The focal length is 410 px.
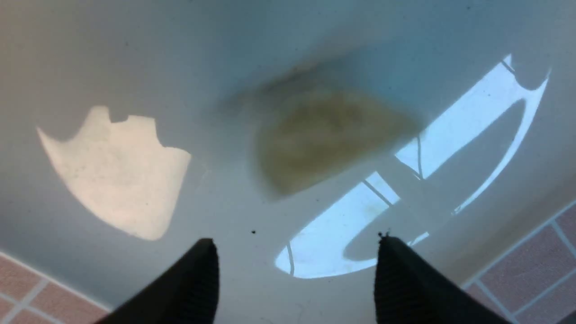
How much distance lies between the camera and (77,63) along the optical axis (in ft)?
0.417

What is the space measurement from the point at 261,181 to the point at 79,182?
0.064m

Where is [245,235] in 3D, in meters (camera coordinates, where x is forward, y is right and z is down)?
(0.166, -0.018, 0.028)

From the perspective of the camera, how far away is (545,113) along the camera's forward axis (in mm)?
169

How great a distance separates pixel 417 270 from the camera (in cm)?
9.4

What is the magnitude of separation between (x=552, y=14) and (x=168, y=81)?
141 millimetres

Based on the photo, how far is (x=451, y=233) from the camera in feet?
0.615

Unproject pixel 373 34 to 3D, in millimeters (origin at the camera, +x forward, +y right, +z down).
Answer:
(142, 29, -46)

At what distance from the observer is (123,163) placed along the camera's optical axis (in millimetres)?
143

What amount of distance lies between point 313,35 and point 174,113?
55 millimetres

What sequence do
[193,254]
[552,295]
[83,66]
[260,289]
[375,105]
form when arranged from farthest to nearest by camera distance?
[552,295] → [260,289] → [375,105] → [83,66] → [193,254]

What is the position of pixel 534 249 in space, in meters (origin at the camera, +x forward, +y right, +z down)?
(0.212, 0.127, 0.043)

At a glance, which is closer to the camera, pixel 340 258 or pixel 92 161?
pixel 92 161

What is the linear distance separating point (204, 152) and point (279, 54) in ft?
0.145

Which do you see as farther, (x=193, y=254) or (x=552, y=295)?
(x=552, y=295)

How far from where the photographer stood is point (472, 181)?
177 mm

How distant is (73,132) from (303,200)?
0.087m

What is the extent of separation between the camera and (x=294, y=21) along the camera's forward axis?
135mm

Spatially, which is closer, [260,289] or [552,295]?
[260,289]

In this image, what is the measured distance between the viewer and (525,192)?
184 mm

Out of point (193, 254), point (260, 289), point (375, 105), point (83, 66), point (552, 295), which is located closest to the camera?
point (193, 254)

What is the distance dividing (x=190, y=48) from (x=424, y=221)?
122 mm

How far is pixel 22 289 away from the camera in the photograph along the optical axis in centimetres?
16.2
